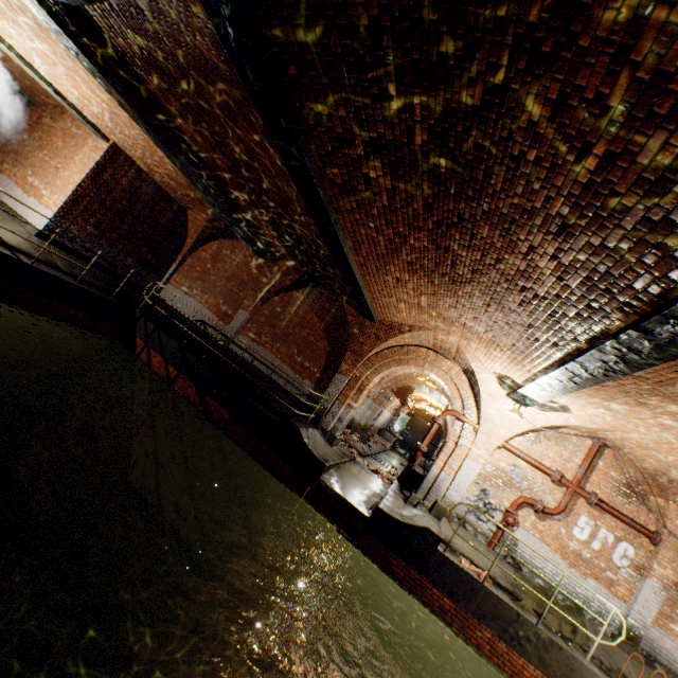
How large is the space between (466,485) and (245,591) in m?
6.93

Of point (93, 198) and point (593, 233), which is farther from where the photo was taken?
point (93, 198)

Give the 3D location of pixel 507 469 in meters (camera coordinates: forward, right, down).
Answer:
(10.28, 5.12, 3.97)

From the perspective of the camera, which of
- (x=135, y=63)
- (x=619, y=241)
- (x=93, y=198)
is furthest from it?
(x=93, y=198)

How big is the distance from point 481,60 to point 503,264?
278 cm

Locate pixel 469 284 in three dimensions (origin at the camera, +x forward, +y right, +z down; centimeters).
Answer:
(612, 236, -98)

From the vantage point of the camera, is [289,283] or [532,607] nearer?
[532,607]

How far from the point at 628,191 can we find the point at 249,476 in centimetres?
1009

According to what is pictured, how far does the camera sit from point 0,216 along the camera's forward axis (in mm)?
10945

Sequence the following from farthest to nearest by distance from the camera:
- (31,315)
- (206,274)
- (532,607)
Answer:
(206,274), (31,315), (532,607)

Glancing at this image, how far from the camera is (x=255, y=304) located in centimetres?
1383

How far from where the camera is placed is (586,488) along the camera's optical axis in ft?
31.8

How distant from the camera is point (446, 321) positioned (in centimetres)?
859

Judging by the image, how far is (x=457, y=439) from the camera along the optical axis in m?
10.9

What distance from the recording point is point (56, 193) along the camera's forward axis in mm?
11234

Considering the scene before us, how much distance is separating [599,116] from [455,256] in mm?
3089

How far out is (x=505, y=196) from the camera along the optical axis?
12.5 feet

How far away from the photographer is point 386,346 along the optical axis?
12.1 metres

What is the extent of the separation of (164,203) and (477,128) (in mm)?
13867

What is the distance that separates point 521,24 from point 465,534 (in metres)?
11.1

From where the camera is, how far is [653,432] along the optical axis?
709cm

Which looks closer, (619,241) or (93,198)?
(619,241)

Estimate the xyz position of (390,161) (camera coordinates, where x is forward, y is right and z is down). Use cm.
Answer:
(430, 65, -225)
